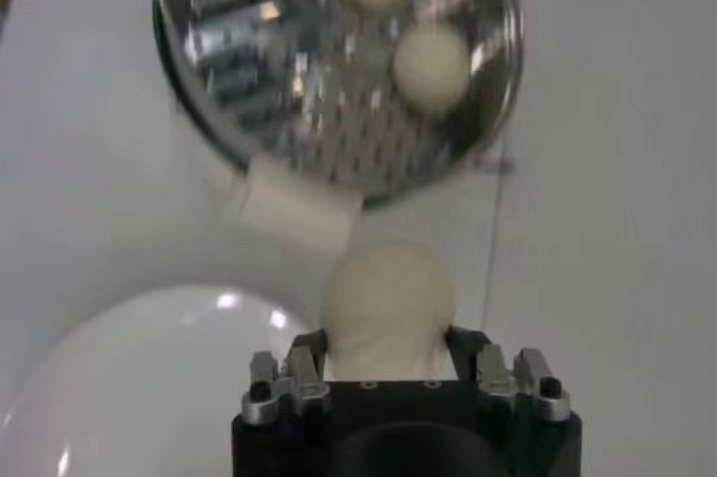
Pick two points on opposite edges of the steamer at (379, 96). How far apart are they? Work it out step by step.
Actual span ~ 28.0 cm
Endpoints: (177, 96), (517, 96)
Span in pixels = 517 - 177 = 340 px
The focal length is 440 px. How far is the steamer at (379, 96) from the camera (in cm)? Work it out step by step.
Depth = focal length * actual span / span in pixels = 440 * 28.0 / 340 = 36.2 cm
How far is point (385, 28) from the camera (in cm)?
41.1
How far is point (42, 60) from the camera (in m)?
0.427
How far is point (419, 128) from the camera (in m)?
0.418
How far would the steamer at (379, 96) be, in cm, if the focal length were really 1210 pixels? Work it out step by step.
Depth = focal length * actual span / span in pixels = 1210 * 28.0 / 340 = 99.6 cm
